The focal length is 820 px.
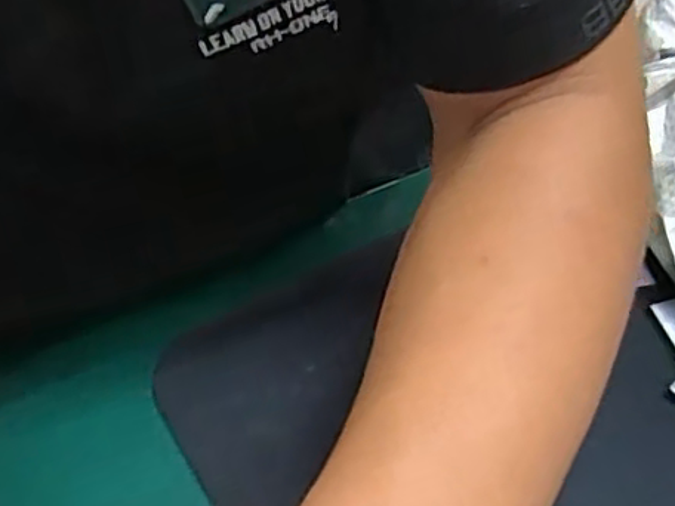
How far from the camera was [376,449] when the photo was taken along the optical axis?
0.189 meters

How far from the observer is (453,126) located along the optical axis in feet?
0.885

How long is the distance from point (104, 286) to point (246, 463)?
0.103m

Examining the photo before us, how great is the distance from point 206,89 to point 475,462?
13.7cm

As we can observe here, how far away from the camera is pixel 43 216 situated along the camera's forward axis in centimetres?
29.0

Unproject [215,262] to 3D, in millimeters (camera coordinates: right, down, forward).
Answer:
(-58, 5, 392)

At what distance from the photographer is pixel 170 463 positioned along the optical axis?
0.327 meters

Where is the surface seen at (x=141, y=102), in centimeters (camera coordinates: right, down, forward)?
(-5.9, -4.4, 24.9)

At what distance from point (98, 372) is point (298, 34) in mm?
184

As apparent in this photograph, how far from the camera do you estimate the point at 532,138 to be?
24.5 centimetres

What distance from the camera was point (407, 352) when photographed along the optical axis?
0.211m

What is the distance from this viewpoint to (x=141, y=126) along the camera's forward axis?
260 mm

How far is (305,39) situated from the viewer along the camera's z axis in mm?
244

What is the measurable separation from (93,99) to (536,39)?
12.9cm

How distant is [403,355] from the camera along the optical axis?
21.1cm

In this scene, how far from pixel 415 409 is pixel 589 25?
0.129m

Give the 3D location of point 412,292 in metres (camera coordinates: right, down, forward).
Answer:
(0.021, 0.011, 0.233)
